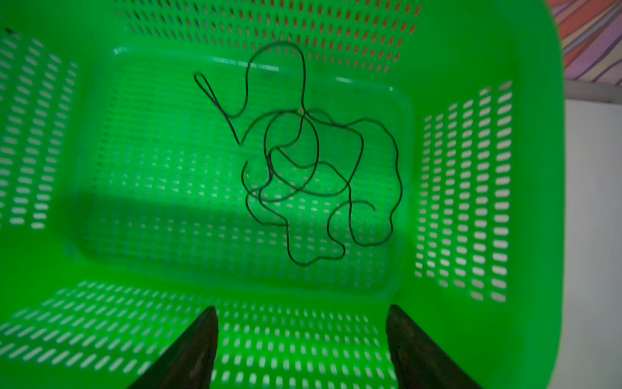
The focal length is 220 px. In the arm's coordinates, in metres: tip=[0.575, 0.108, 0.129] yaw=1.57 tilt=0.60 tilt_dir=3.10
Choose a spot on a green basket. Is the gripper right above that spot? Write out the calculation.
Green basket: pixel (132, 239)
Going straight down, the gripper lands at: (293, 269)
Offset right in the picture ≈ -0.144 m
Offset up in the picture ≈ 0.026 m
Picture right, in the arm's axes = (cos(yaw), sin(yaw)) = (cos(1.57), sin(1.57)) = (0.001, 1.000)
Picture up, in the arm's axes = (-sin(yaw), cos(yaw)) = (-1.000, 0.001)
Move = offset right · picture right + offset up · picture up = -0.144 · (0.001, 1.000) + 0.026 · (-1.000, 0.001) = (-0.026, -0.144) m
Target = tip + move = (0.575, 0.108) + (-0.026, -0.144) = (0.549, -0.036) m
Length of the move = √((-0.026)² + (-0.144)²) = 0.146 m
Lined up (within 0.02 m)? 0.146 ≥ 0.02, so no
